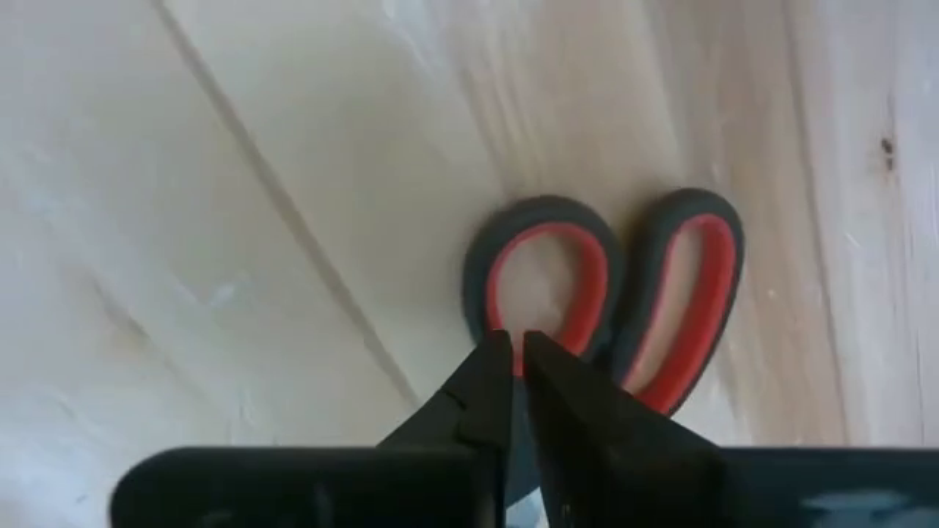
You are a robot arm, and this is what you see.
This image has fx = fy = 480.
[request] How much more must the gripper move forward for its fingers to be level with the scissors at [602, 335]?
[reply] The scissors at [602, 335]: 1.2 cm.
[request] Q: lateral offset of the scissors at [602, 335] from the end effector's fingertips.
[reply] 2.2 cm to the right, roughly.
